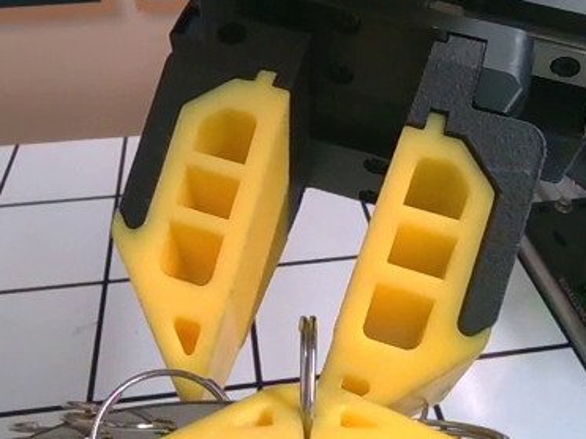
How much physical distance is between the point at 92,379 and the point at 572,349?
300 mm

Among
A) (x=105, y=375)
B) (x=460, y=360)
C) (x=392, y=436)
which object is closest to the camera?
(x=392, y=436)

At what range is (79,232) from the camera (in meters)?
0.486

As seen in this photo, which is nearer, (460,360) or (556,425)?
(460,360)

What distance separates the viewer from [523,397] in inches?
14.58

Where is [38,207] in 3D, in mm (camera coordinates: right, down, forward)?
(-208, -10, 511)

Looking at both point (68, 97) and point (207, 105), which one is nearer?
point (207, 105)

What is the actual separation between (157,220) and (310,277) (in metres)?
0.335

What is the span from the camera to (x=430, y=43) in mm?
125

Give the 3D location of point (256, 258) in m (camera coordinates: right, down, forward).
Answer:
(-0.007, 0.008, 0.129)

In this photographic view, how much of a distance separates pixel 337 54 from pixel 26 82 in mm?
550

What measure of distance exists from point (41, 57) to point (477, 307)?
58.1 cm

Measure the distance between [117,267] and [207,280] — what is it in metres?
0.349

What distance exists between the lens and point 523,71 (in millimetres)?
119

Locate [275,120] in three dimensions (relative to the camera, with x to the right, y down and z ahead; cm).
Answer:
(-0.3, -1.9, 11.9)

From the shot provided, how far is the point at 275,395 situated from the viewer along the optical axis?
8.8cm

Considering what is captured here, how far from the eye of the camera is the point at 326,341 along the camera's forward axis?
1.321 ft

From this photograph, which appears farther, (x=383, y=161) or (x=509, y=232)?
(x=383, y=161)

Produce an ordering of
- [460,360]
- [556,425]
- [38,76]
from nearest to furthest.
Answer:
[460,360] → [556,425] → [38,76]

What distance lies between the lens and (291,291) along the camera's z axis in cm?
43.7

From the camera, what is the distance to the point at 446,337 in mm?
108

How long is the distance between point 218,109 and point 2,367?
13.19 inches

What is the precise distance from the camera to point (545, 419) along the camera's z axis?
358mm
